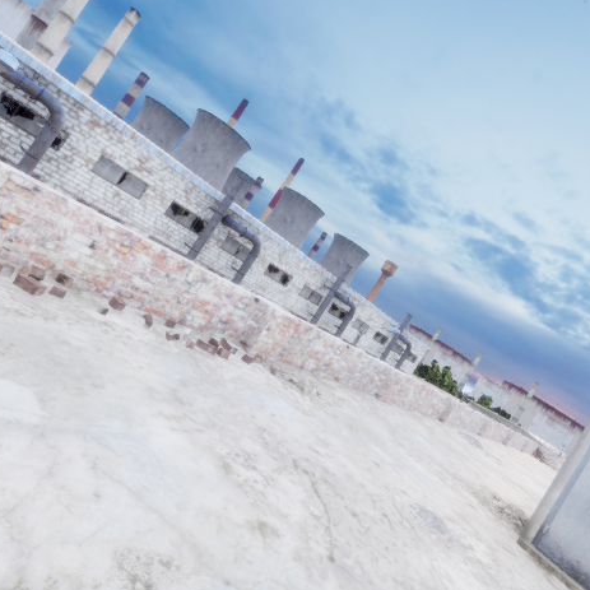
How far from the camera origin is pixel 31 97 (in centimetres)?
1936

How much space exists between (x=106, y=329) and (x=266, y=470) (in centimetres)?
205

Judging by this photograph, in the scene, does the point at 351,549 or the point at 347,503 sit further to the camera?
the point at 347,503

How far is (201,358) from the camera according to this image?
16.0 ft

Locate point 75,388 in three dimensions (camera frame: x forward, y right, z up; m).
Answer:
(2.83, -1.42, -0.61)

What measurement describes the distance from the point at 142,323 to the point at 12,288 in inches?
54.1

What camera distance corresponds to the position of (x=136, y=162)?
75.7ft

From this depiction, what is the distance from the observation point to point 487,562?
4.12 meters

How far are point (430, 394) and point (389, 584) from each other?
956 centimetres

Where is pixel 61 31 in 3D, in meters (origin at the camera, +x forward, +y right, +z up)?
(66.76, -36.64, 41.91)

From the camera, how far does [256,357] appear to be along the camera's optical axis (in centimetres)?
611

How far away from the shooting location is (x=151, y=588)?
5.82ft

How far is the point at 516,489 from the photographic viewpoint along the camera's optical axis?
30.6ft

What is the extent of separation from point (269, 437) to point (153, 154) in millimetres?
22870

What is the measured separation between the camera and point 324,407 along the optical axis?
19.9ft

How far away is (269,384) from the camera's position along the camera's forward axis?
5.53 meters

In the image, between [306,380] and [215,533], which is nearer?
[215,533]

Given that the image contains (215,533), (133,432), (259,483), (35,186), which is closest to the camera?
(215,533)

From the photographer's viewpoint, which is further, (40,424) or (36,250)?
(36,250)

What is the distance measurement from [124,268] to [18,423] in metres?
2.91

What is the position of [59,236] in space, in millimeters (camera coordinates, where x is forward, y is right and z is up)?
(4386, -2390, 606)

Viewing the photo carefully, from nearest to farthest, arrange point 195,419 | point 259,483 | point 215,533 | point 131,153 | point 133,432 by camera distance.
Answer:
point 215,533 → point 133,432 → point 259,483 → point 195,419 → point 131,153

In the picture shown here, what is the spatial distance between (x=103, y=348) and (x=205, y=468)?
1485mm
